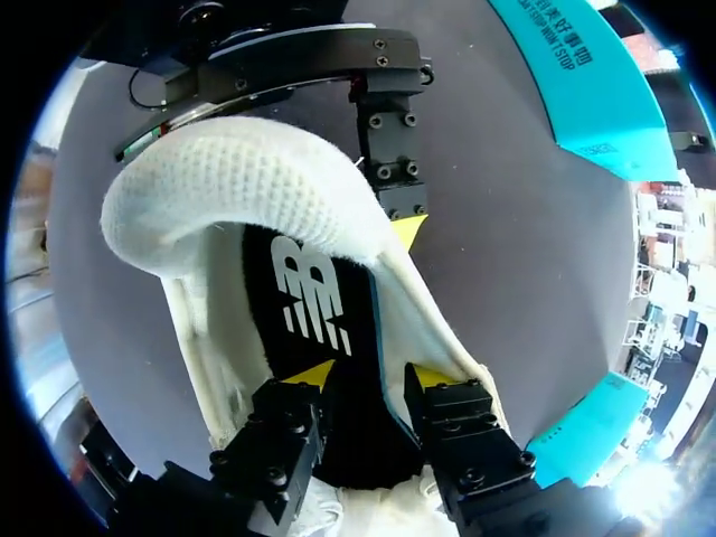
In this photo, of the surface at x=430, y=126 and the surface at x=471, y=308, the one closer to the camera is the surface at x=430, y=126.
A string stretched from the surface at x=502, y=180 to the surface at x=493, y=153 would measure 2.3 centimeters.
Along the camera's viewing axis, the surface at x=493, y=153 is 15.0 centimeters out.
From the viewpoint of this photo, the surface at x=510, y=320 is 17.7 centimeters away.
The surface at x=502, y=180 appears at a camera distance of 15.5 centimeters.
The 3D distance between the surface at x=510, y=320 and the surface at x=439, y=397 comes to 13.8 centimeters.
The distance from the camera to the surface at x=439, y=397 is 7.7 centimeters.
